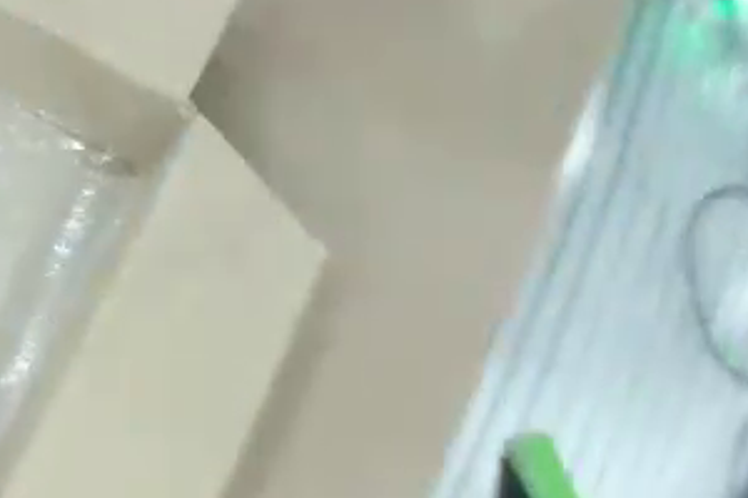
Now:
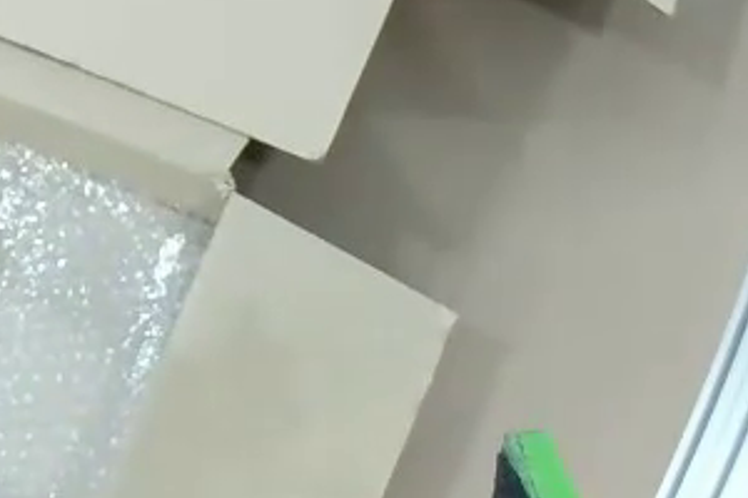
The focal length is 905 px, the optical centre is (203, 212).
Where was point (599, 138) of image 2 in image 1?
[427, 138]
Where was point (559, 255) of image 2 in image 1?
[392, 221]
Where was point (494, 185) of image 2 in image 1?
[346, 161]
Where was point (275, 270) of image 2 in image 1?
[219, 182]
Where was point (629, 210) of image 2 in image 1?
[446, 195]
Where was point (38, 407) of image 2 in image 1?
out of view
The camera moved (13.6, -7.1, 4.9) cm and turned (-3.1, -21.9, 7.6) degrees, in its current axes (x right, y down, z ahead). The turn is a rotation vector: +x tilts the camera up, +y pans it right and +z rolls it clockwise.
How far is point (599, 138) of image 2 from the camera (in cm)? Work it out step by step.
Same point in image 1: (427, 138)
Lens distortion: too large to triangulate
Estimated depth ≈ 42.1 cm
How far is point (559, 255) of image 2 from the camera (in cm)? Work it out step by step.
Same point in image 1: (392, 221)
Lens distortion: too large to triangulate
Estimated depth ≈ 41.3 cm
